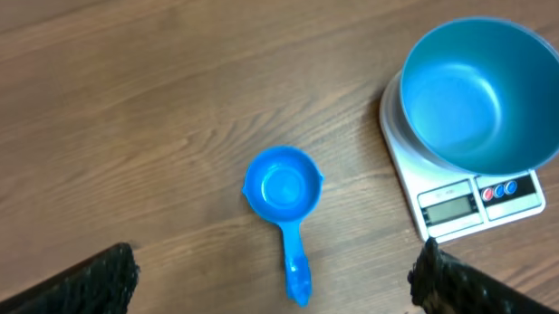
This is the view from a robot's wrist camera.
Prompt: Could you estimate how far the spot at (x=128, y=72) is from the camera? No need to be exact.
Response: Roughly 42cm.

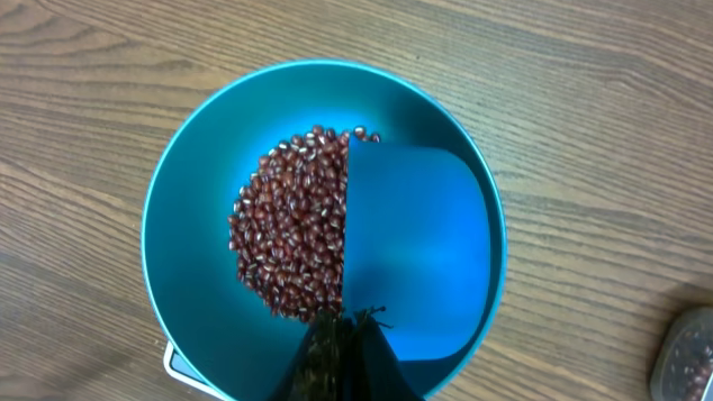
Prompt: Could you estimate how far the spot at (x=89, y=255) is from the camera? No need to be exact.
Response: Roughly 28cm.

